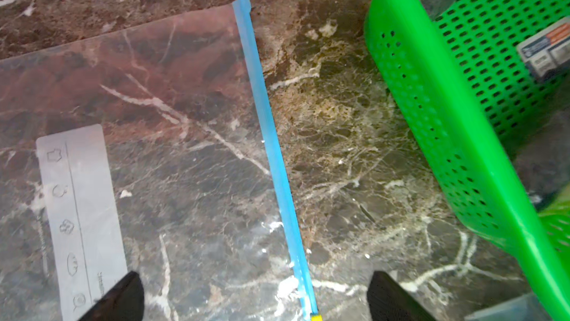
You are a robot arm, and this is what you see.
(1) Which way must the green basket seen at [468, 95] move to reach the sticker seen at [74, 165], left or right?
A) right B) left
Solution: B) left
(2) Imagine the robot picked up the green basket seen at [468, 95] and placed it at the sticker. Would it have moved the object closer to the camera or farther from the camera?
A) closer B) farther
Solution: B) farther
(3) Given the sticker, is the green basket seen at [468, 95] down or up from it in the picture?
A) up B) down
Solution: A) up
